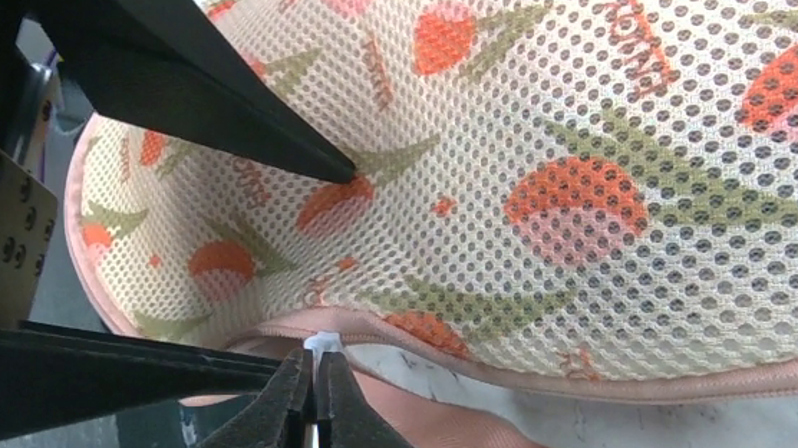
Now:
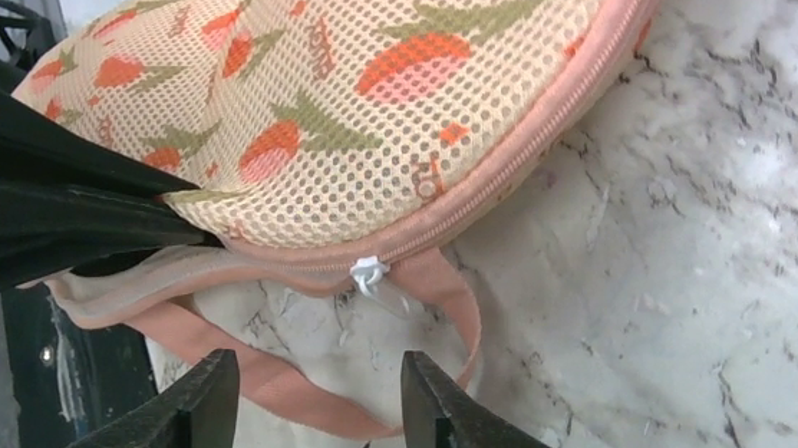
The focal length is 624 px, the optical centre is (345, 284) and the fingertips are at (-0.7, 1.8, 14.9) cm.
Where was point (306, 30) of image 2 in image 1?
[597, 14]
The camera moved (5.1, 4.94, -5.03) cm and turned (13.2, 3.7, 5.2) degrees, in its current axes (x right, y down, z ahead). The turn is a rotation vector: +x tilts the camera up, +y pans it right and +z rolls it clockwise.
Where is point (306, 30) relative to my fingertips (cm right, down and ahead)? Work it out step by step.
Match in image 1: (597, 14)
Lens distortion: small
Corrected for the turn = (597, 14) rotated by (-13.2, -3.7, -5.2) degrees = (519, 158)
Parallax in x = 519 - 306 = 213 px
Pixels from centre = 519 - 345 = 174 px
Depth = (focal length * move right - pixels from centre * move ahead) / parallax = (624 * 5.1 - 174 * (-5.03)) / 213 = (3182.4 - (-875.22)) / 213 = 4057.62 / 213 = 19.0 cm
Right of the camera = (x - centre x) * depth / focal length = (306 - 345) * 19.0 / 624 = -1.2 cm
Down from the camera = (y - centre y) * depth / focal length = (30 - 284) * 19.0 / 624 = -7.7 cm
Offset = (right, down, depth) - fingertips = (-1.2, -7.7, 19.0) - (-0.7, 1.8, 14.9) = (-0.5, -9.5, 4.1) cm
Between the fingers? no
